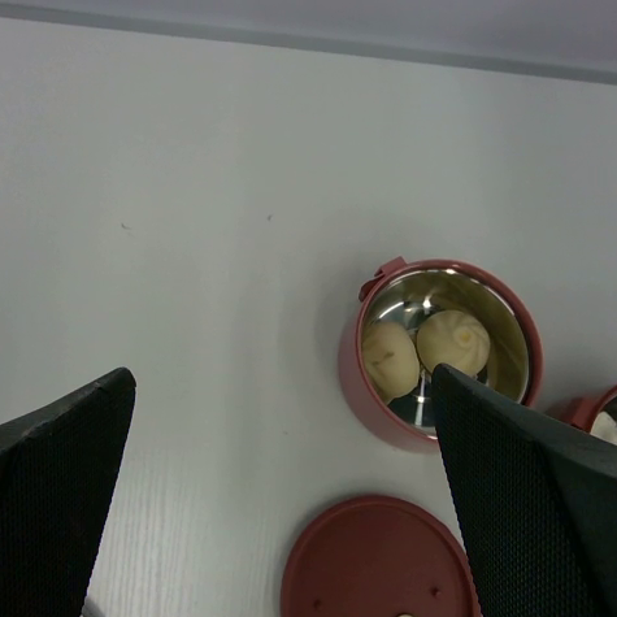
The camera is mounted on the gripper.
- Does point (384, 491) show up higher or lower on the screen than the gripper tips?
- In the picture, point (384, 491) appears lower than the gripper tips.
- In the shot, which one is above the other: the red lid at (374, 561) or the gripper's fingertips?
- The gripper's fingertips appear above the red lid at (374, 561) in the shot.
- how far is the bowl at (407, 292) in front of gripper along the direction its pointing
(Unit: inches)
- Roughly 7.6 in ahead of the tips.
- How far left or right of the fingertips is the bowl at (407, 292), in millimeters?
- Close to 102 mm to the right.
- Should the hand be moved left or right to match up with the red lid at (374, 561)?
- That's right.
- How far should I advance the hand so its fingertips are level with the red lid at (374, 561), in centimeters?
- About 1.6 cm, forward only.
